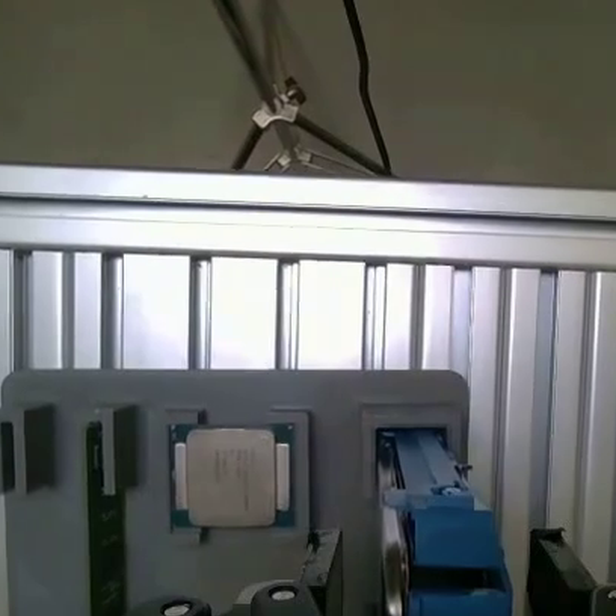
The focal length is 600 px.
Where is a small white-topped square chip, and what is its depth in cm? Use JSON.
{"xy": [230, 461], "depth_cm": 25.7}
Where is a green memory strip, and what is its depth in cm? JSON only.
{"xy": [106, 506], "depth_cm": 25.2}
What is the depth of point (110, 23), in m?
1.074
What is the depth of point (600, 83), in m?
1.112
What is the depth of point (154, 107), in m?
1.075
